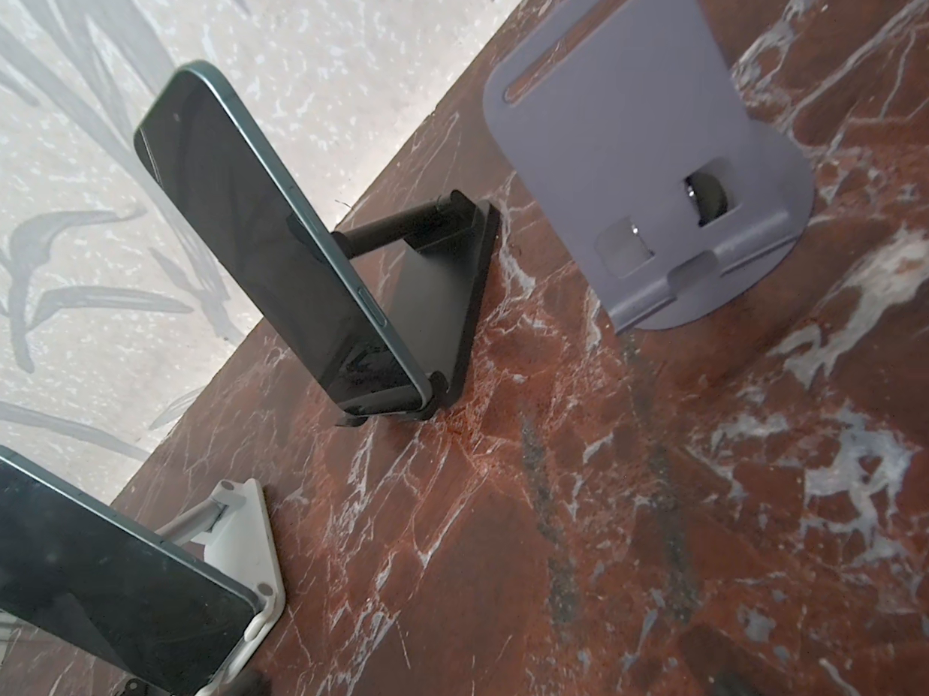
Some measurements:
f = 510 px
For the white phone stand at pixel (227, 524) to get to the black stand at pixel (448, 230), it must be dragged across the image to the right.
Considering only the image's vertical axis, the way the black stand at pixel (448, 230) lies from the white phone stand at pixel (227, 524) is up.
